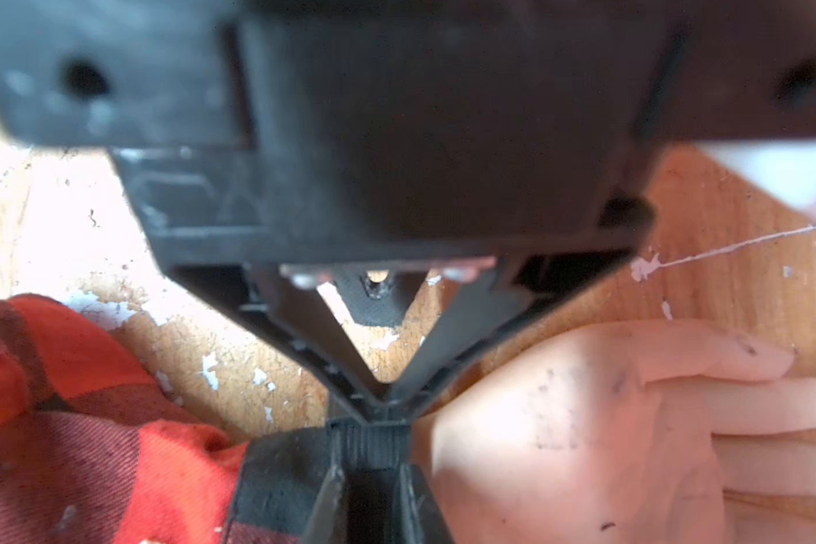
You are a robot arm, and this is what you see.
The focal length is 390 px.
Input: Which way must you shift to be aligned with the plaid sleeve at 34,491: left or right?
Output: Left.
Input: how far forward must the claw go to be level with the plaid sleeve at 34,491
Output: 1.0 centimeters.
